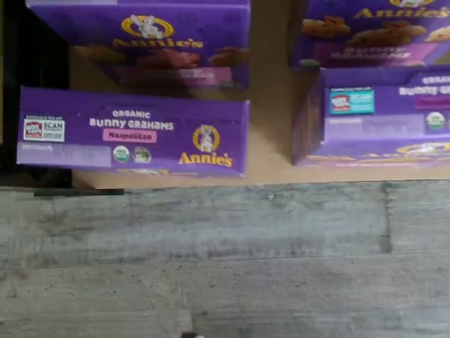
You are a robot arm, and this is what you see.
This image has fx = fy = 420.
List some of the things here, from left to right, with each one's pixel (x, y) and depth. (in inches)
purple cracker box: [136, 43]; 12.4 in
purple cracker box: [147, 134]; 9.8 in
brown cardboard sheet: [275, 94]; 17.7 in
purple cracker box: [330, 33]; 13.8 in
purple cracker box: [391, 116]; 9.7 in

